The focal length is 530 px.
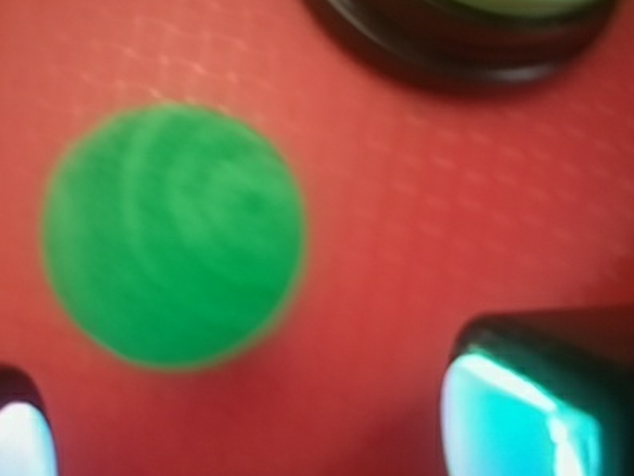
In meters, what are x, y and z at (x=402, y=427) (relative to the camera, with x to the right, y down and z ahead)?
(0.019, 0.042, 0.121)

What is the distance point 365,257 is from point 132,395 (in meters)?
0.061

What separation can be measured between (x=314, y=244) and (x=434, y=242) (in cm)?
2.9

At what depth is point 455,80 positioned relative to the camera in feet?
0.411

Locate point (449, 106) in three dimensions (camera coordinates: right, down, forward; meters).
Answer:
(0.033, -0.032, 0.132)

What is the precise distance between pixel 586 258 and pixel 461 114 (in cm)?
4.6

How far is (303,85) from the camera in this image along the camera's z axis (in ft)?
0.416

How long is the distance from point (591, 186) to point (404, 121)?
0.165ft

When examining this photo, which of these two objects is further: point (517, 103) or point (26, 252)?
point (517, 103)

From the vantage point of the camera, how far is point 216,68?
124mm

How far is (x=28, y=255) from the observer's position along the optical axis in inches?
4.41

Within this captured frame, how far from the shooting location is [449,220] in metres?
0.129

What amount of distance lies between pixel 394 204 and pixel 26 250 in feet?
0.281

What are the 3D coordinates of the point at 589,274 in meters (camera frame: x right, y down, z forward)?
(0.066, 0.009, 0.134)

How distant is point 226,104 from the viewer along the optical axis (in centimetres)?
12.3

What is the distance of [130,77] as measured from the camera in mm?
120

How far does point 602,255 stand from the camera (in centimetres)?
13.5

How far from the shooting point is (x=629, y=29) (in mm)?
144

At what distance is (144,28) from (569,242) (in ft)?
0.381

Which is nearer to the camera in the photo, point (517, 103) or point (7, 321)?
point (7, 321)
